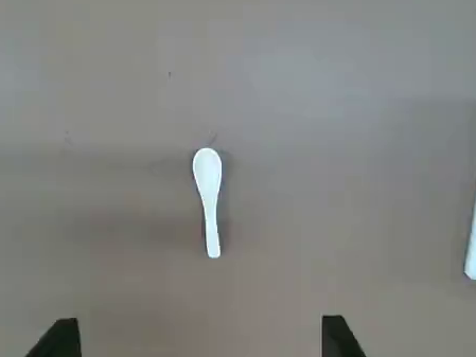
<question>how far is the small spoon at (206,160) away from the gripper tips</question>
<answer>approximately 36.5 centimetres</answer>
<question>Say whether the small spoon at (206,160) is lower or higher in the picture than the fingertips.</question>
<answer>higher</answer>
